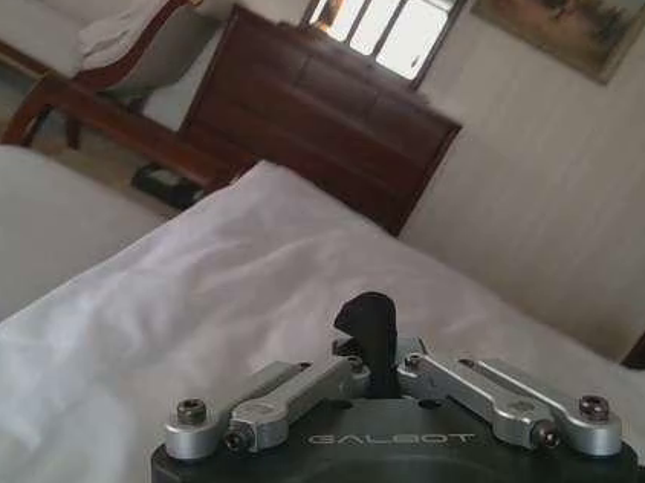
Operator: farther from camera: pixel <307, 60> than pixel <84, 288>? Format: JSON
Robot: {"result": true}
Operator: How far away from the viewer does pixel <213, 119> sit (cm)? Format: JSON
Robot: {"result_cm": 283}
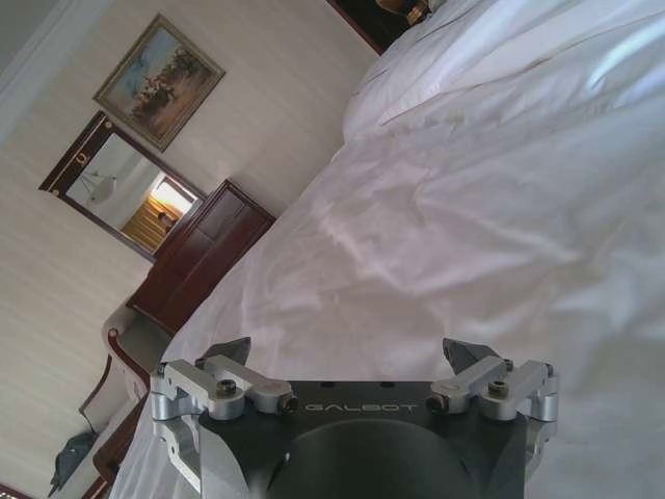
Operator: farther from camera: pixel <296, 192> than pixel <345, 227>? Format: JSON
Robot: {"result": true}
Operator: How far away from the viewer does pixel <264, 184> sit (cm)? Format: JSON
Robot: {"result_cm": 337}
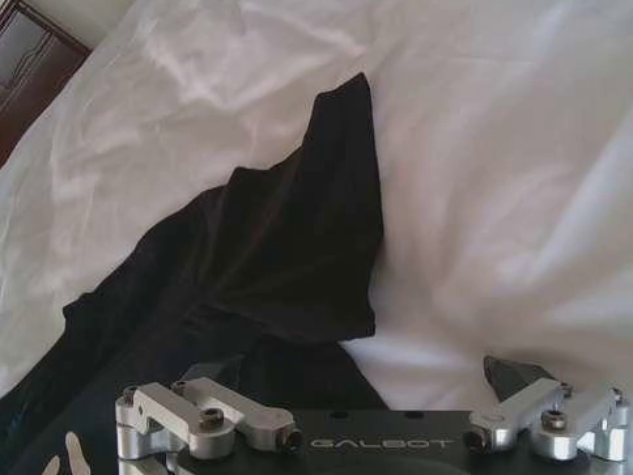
Operator: farther from camera: pixel <56, 60> than pixel <628, 64>? Format: JSON
Robot: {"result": true}
Operator: How far away from the viewer does pixel <86, 9> sit (cm)? Format: JSON
Robot: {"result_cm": 303}
